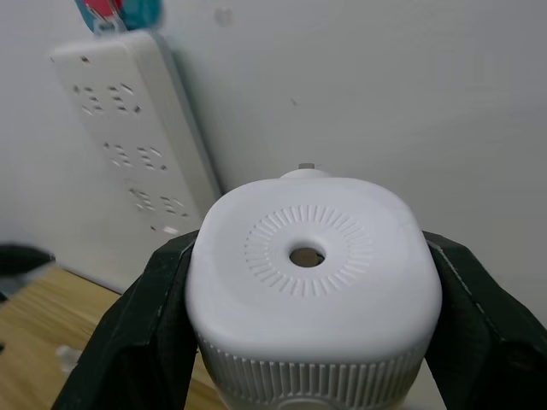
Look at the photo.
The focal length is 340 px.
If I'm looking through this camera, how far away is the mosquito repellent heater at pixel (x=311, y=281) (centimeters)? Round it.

7 cm

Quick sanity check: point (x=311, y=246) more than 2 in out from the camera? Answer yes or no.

Yes

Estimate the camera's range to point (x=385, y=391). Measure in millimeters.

66 mm

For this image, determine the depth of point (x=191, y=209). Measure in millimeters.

255 mm

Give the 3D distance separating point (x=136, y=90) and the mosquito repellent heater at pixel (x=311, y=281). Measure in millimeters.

185 mm

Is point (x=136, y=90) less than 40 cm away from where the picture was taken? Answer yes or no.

Yes

